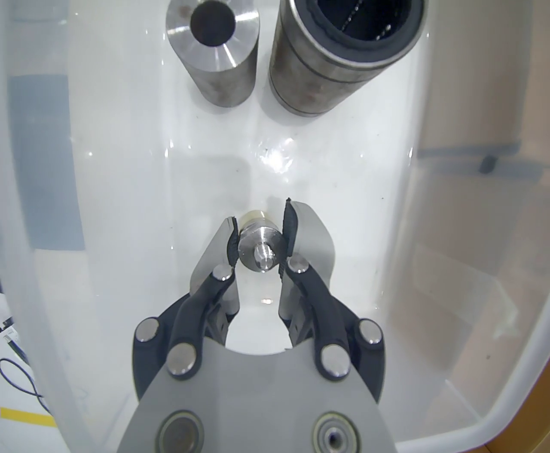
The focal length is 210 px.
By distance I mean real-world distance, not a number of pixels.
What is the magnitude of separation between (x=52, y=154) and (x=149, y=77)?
8.6cm

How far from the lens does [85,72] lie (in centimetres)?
11.9

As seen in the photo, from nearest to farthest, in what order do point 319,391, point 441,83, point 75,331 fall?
point 319,391 → point 441,83 → point 75,331

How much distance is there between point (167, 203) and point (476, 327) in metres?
0.197

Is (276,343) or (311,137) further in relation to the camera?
(276,343)

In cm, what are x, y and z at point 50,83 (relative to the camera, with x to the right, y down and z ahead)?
(-14.1, -8.9, 12.0)

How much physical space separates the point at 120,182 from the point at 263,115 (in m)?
0.107

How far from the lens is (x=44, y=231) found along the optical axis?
144mm

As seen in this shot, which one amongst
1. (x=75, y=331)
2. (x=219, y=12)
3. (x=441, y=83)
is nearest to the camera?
(x=219, y=12)

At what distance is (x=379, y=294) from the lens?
0.561 feet

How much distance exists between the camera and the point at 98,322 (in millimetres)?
166

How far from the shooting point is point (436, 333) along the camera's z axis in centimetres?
12.0

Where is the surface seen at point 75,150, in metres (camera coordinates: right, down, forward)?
(-0.129, -0.046, 0.132)

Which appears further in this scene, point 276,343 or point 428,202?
point 276,343

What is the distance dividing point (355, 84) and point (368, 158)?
7.5cm

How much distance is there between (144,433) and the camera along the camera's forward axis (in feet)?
0.141

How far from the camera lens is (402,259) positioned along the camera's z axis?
0.505 ft

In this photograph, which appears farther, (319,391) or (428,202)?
(428,202)

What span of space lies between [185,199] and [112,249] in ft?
0.223

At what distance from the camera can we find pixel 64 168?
0.134 m

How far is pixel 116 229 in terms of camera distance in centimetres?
14.7

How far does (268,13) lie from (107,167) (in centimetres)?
14.4

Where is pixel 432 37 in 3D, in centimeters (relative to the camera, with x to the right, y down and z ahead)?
(11.0, -12.2, 12.1)
